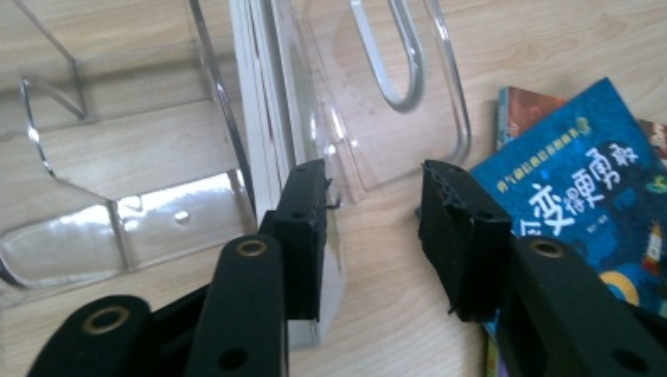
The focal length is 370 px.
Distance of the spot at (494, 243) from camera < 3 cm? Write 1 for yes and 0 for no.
0
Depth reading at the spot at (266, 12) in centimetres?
13.7
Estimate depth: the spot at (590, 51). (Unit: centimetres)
34.5
